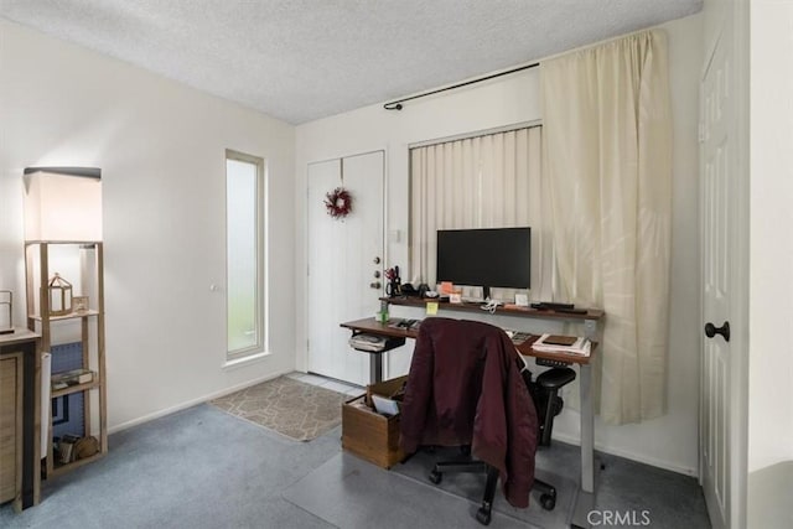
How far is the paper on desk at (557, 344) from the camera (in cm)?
211.3
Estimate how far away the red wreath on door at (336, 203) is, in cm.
376.4
